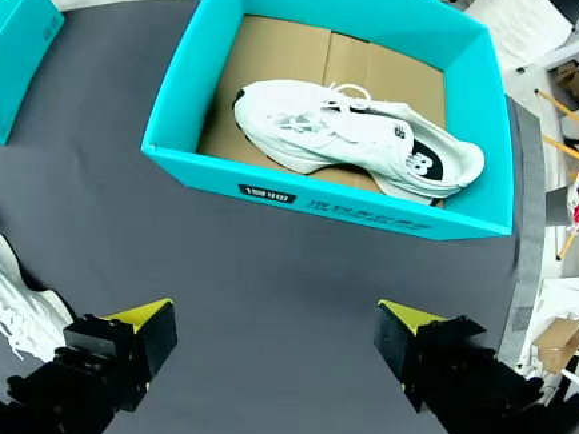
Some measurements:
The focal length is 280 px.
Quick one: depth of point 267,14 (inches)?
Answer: 14.1 inches
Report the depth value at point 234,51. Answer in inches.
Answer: 14.0 inches
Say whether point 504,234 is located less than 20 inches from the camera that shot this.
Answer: Yes
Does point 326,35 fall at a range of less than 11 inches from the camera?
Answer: No
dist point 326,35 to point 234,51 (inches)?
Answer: 5.8 inches
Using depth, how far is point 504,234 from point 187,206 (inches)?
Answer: 14.6 inches
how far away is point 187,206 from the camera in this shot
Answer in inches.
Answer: 13.3 inches
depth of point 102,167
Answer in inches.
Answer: 12.9 inches
